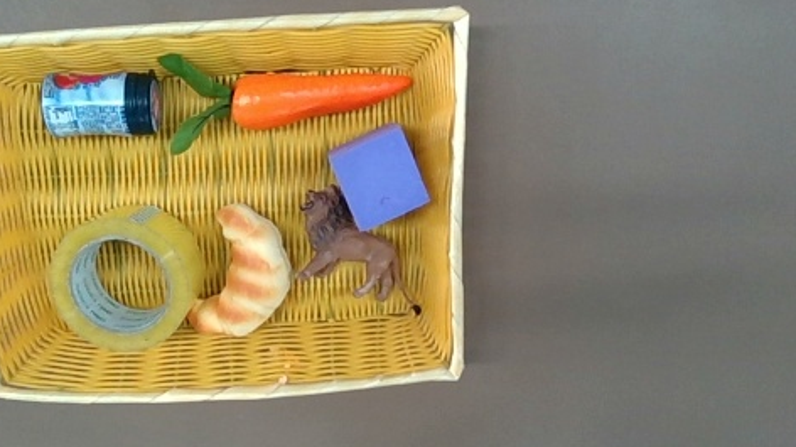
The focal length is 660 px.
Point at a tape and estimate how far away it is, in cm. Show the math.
Pixel: (179, 267)
Edges: (83, 338), (167, 212)
Span in the image = sqrt((167 - 83)^2 + (338 - 212)^2) = 151 px
True span ≈ 12.2 cm
Depth = focal length * true span / span in the image = 660 * 12.2 / 151 = 53.3 cm
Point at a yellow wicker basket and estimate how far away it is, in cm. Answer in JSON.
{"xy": [204, 26], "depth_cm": 45.7}
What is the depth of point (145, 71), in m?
0.504
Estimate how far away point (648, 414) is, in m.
0.627
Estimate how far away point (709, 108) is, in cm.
55.4
